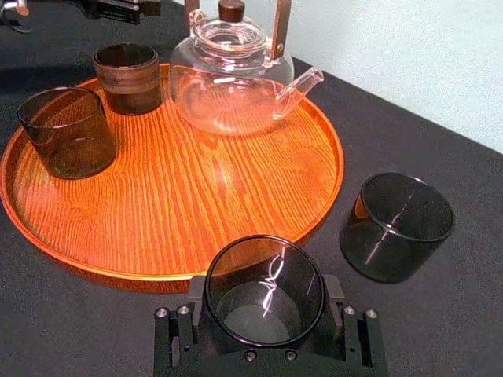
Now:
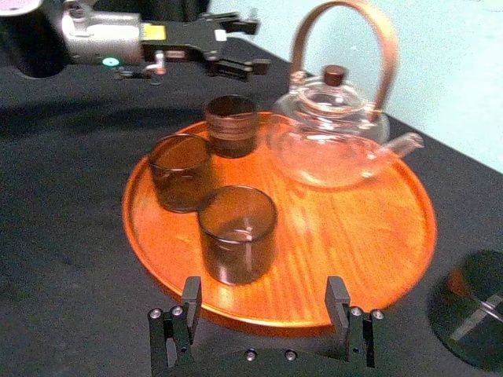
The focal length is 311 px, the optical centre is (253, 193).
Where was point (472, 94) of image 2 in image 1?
[373, 32]
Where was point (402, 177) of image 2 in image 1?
[314, 119]
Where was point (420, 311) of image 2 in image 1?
[332, 242]
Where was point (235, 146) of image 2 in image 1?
[136, 101]
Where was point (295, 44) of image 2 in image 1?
out of view
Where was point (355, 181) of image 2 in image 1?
[267, 125]
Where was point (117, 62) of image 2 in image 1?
out of view
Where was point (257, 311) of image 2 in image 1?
[168, 269]
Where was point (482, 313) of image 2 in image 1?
[384, 233]
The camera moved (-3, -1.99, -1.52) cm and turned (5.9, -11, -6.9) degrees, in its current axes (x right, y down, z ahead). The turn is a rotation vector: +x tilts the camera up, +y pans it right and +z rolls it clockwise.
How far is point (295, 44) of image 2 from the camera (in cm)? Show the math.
In image 1: out of view, so can't triangulate
Depth by eye ≈ 35.6 cm
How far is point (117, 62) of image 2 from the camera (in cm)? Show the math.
In image 1: out of view, so can't triangulate
Depth by eye ≈ 35.5 cm
